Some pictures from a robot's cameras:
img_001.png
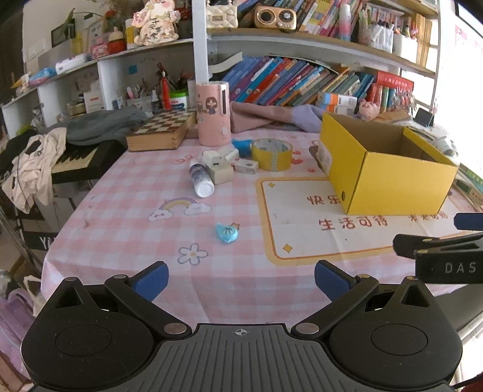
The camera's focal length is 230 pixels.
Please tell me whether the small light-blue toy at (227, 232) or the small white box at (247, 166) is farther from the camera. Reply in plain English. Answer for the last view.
The small white box is farther.

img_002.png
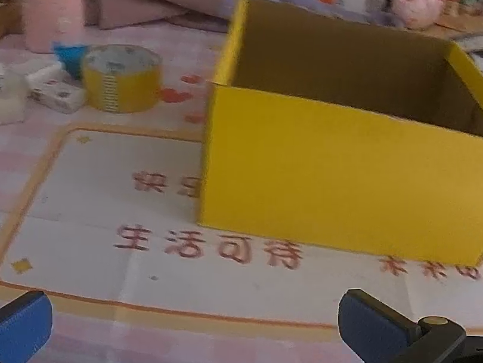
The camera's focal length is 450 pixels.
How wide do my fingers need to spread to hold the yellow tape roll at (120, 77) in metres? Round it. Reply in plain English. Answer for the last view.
I'd estimate 0.08 m.

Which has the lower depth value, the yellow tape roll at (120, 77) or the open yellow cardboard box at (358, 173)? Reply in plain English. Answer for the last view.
The open yellow cardboard box is in front.

